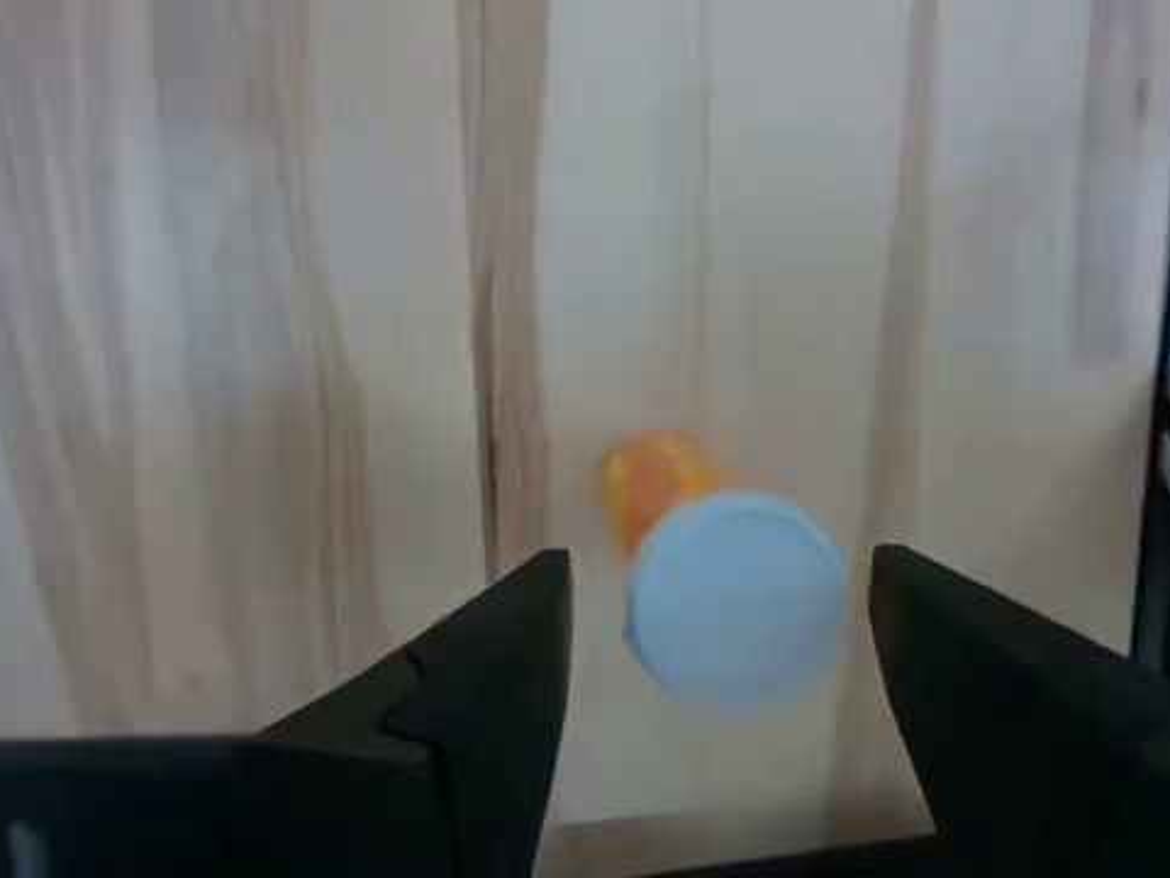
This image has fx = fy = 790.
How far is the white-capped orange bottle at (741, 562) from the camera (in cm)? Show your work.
Real size ≈ 2.5 cm
Edge pixels: (630, 582), (834, 546)
Size in pixels = √((834 - 630)² + (582 - 546)²) = 207 px
Depth = focal length × real size / size in pixels = 790 × 2.5 / 207 = 9.5 cm
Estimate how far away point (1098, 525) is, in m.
0.178
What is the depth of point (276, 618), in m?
0.145
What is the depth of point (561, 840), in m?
0.164
